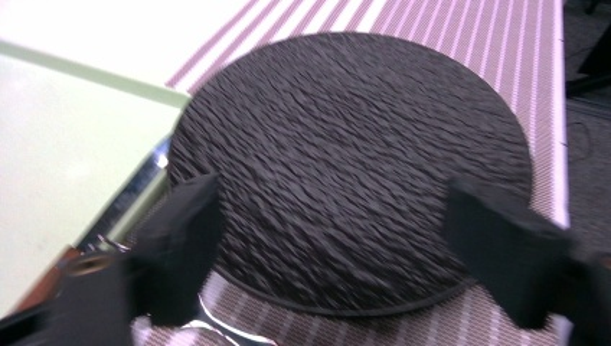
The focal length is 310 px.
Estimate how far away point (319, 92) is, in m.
0.23
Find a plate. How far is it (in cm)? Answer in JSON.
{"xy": [353, 166], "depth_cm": 18.9}
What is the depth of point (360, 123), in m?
0.21
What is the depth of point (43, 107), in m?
0.25
